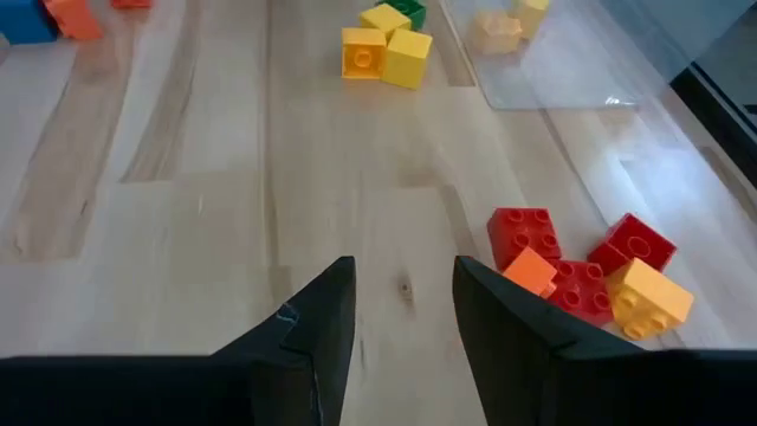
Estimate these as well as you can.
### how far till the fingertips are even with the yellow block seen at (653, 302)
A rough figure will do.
65 mm

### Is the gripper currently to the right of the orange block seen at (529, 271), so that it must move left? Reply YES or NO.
NO

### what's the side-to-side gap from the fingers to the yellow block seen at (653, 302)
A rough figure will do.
126 mm to the right

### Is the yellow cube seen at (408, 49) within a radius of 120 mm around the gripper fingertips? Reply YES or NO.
NO

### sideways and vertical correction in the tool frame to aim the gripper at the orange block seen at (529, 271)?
65 mm to the right and 39 mm down

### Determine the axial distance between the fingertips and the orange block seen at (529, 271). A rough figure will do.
72 mm

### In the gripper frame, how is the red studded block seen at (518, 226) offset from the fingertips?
69 mm to the right, 29 mm down and 105 mm forward

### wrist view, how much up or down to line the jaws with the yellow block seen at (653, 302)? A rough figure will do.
52 mm down

